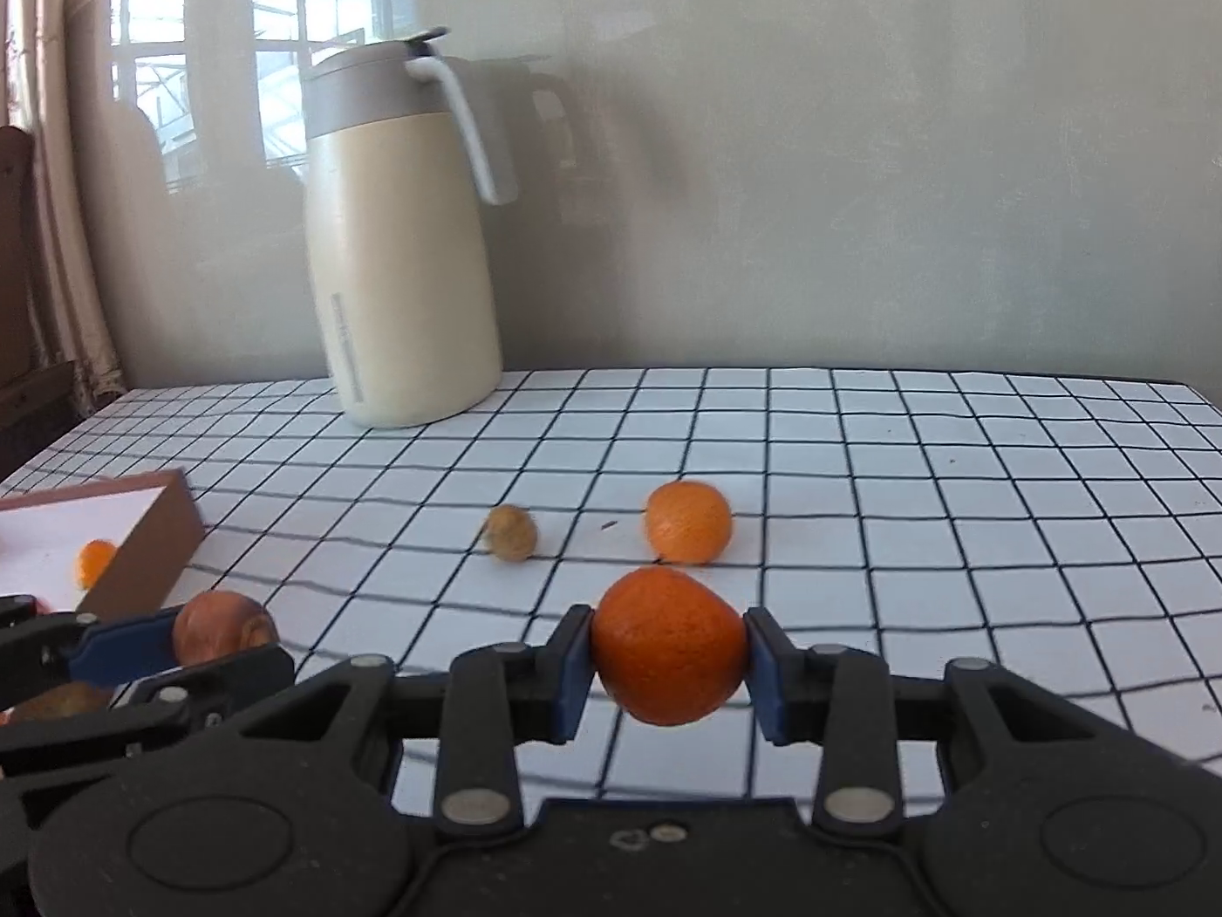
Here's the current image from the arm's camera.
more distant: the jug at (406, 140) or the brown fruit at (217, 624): the jug
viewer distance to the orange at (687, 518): 27.4 centimetres
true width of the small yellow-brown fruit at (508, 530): 2.6 centimetres
